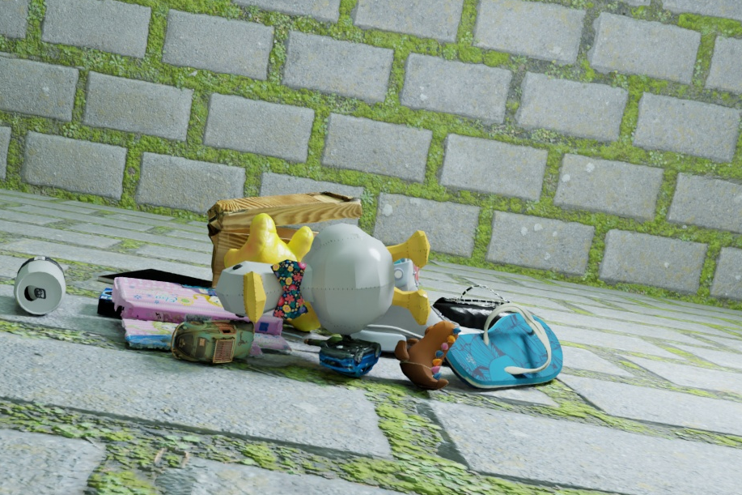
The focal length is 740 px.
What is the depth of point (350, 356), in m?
0.904
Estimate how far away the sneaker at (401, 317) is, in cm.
110.4
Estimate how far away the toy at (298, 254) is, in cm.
94.8
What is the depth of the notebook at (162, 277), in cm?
137.6
